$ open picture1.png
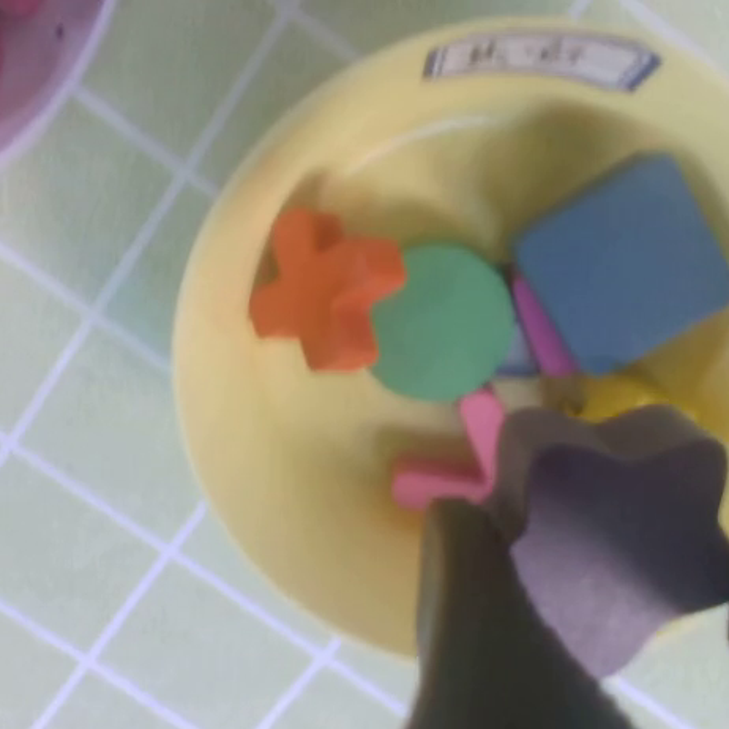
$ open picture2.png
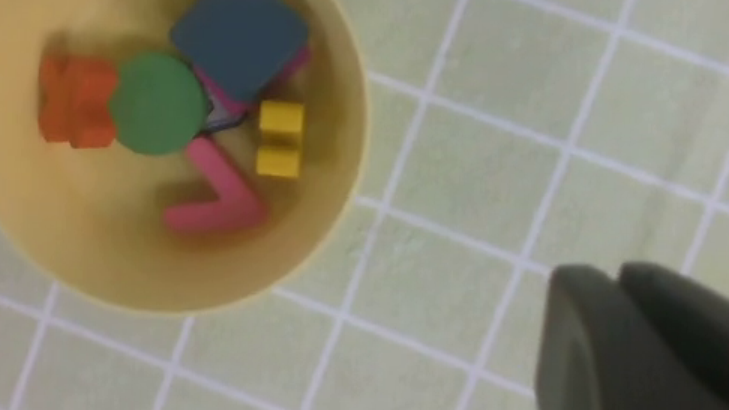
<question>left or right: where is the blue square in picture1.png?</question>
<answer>right</answer>
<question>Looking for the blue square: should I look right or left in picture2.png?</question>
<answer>left</answer>
